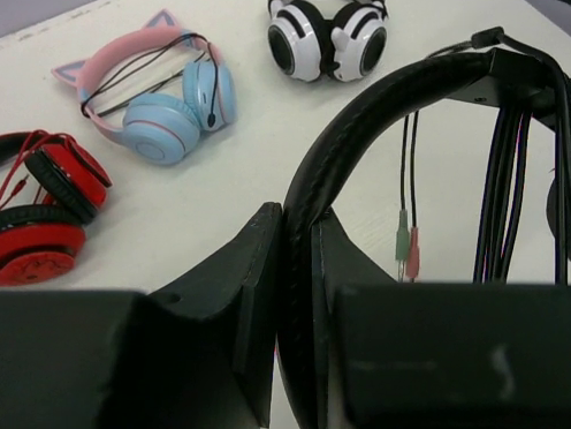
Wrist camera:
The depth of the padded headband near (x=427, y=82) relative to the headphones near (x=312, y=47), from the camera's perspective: closer.
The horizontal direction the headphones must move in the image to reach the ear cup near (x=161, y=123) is left.
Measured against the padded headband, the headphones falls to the left in the image.
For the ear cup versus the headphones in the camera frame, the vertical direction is down.
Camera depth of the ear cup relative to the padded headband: farther.
